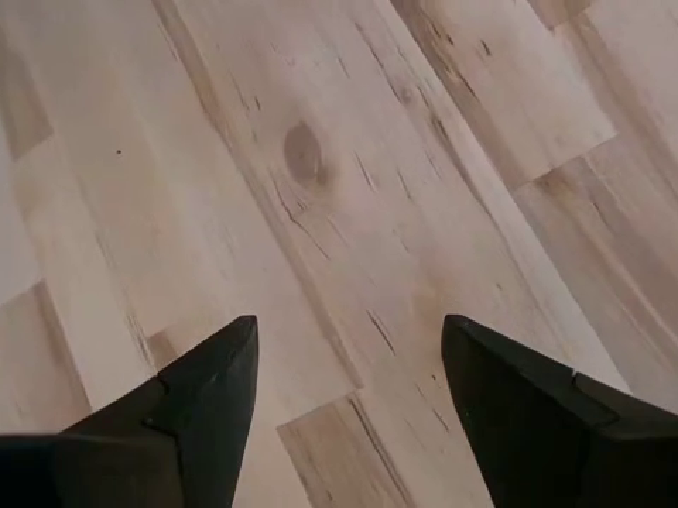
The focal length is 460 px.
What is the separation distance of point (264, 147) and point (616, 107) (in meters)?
0.143

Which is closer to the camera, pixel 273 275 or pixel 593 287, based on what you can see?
pixel 593 287

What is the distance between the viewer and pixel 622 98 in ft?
0.582

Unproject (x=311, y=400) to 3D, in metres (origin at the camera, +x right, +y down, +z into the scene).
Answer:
(-0.012, 0.063, 0.197)

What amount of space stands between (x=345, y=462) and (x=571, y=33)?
0.638ft

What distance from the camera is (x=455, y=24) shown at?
194 millimetres

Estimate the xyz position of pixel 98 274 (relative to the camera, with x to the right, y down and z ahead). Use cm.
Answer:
(-12.3, 1.0, 22.6)

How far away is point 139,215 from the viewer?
223mm

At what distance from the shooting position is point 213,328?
0.687 feet

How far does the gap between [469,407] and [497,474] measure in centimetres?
1.3

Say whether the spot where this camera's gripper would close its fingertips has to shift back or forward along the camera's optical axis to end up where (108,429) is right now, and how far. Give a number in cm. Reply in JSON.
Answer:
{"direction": "back", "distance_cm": 5.3}

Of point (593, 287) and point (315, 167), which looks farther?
point (315, 167)

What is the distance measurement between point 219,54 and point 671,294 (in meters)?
0.215

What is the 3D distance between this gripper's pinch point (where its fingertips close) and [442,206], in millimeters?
96

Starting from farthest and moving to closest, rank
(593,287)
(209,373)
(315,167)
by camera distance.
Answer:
(315,167), (593,287), (209,373)

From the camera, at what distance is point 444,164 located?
7.51 inches

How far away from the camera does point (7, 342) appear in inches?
9.31

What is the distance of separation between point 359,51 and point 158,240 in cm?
12.9

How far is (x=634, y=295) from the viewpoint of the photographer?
172mm

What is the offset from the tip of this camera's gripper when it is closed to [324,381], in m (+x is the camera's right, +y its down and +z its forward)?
(-0.011, 0.036, 0.086)

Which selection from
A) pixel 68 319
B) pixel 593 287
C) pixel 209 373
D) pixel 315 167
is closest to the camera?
pixel 209 373

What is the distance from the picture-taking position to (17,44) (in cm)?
25.0

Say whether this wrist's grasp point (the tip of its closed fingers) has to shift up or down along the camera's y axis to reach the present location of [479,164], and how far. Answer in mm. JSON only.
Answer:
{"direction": "up", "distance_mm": 55}

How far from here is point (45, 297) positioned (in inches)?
9.17

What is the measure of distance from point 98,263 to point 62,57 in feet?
0.386

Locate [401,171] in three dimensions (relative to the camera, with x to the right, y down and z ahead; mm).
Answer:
(26, -35, 195)
